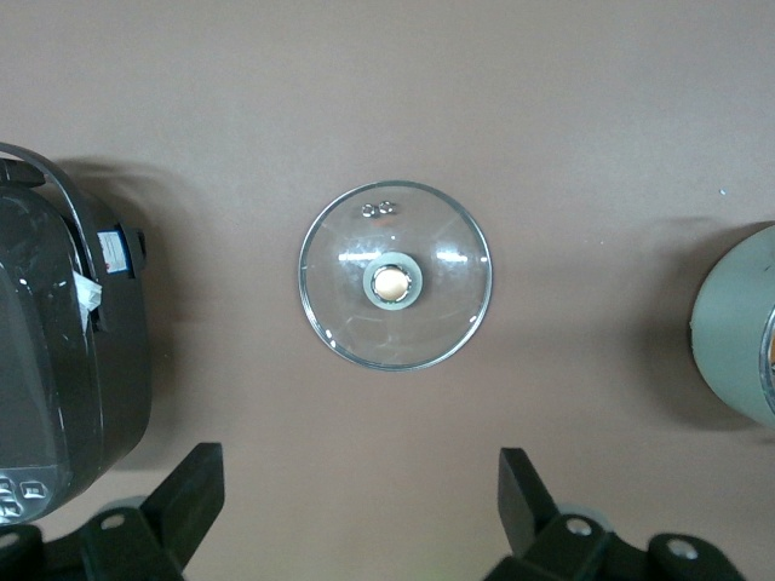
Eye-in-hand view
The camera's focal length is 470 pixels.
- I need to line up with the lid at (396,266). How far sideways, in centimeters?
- right by 1.6 cm
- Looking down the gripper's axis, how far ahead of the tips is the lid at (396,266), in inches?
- 15.0 in
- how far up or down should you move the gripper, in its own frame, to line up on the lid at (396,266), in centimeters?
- up by 6.2 cm
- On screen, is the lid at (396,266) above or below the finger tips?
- above
